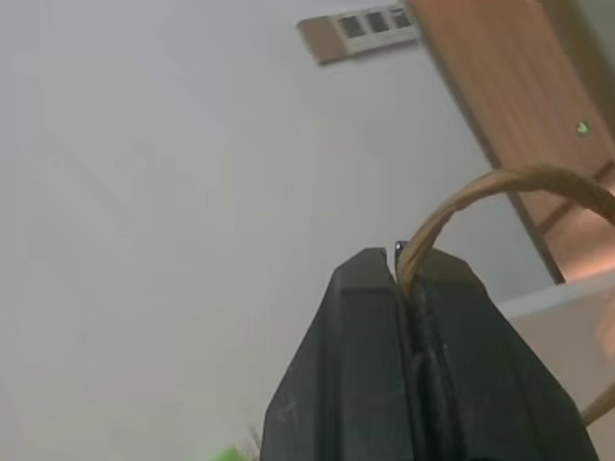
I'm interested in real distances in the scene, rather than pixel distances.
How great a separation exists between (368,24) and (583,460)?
1.312 meters

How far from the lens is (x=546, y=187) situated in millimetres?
90

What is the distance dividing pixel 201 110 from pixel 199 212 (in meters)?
0.165

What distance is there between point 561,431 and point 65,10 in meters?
0.939

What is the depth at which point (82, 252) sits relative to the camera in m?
0.788

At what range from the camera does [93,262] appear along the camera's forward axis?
79.0cm

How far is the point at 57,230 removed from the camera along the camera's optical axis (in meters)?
0.785

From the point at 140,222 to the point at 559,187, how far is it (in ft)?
2.571

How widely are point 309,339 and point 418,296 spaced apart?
15 mm

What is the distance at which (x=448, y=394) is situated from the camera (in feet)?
0.207

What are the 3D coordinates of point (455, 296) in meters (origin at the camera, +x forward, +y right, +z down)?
(0.076, 0.018, 0.008)

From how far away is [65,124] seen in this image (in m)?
0.825

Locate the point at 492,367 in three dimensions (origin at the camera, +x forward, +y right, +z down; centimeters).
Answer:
(6.6, 2.0, 1.4)

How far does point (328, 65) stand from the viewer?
116.9 centimetres

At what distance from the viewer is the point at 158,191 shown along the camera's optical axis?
856mm

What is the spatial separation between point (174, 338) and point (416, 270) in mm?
752

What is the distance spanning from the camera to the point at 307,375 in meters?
0.068

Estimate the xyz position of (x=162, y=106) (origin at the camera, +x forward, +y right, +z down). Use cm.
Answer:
(90.4, -20.3, -17.5)
